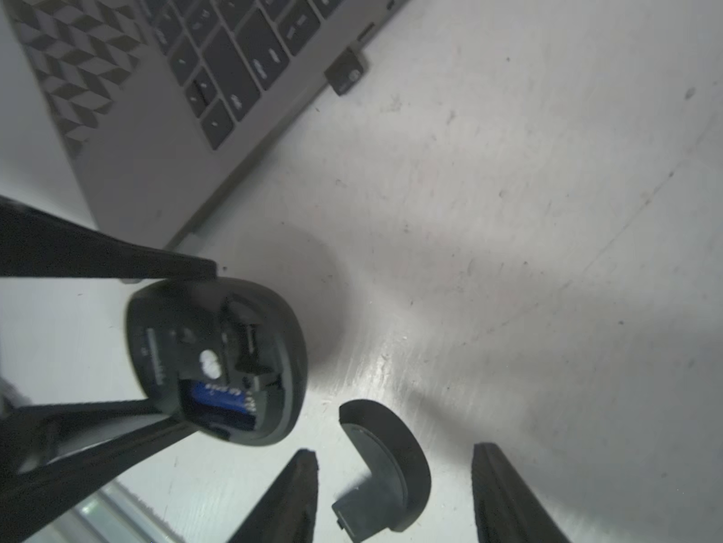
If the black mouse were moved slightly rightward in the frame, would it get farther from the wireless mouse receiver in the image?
no

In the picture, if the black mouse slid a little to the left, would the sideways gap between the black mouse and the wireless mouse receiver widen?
yes

